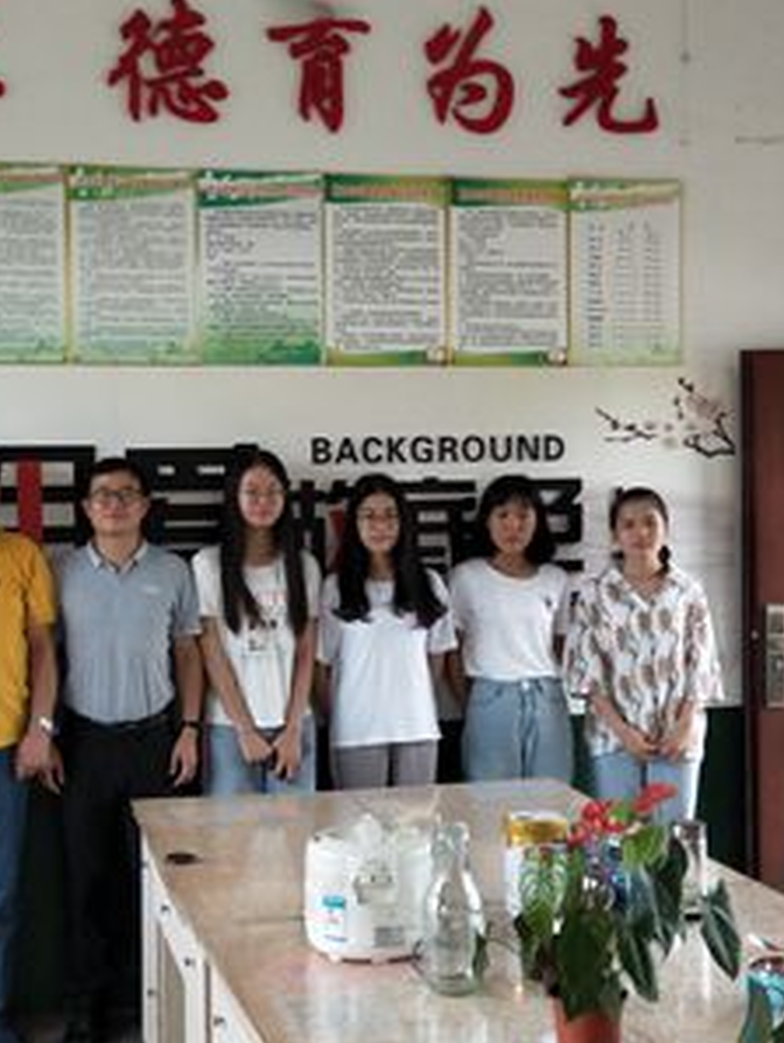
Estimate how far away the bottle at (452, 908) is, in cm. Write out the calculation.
Edge pixels: (456, 821), (450, 995)
Physical span ≈ 26.9 cm
Span in pixels = √((456 − 450)² + (995 − 821)²) = 174 px
Focal length ≈ 1520 px
Distance from the camera = focal length × physical span ÷ span in pixels = 1520 × 26.9 ÷ 174 = 235.0 cm
